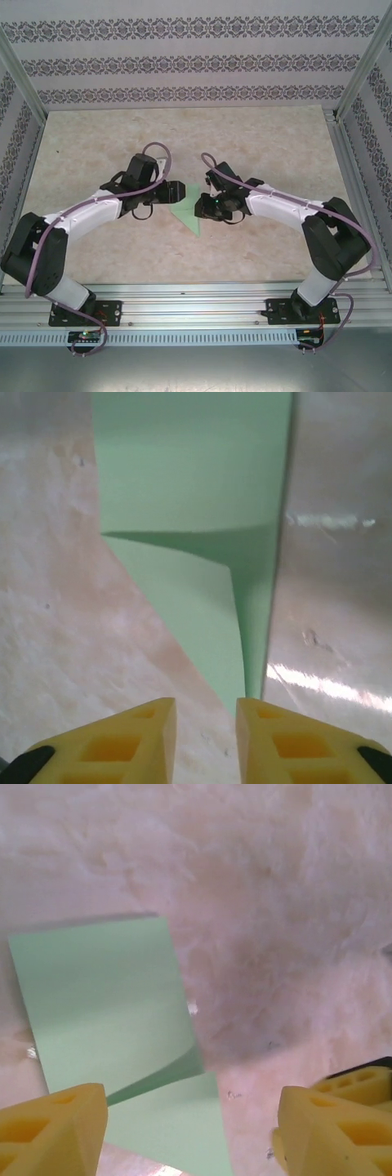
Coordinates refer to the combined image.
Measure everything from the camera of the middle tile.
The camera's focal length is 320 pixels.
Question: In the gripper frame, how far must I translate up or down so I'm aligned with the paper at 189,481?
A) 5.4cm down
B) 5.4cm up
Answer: B

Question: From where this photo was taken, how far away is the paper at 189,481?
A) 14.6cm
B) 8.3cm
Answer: A

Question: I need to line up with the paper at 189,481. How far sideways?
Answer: 0.8cm left

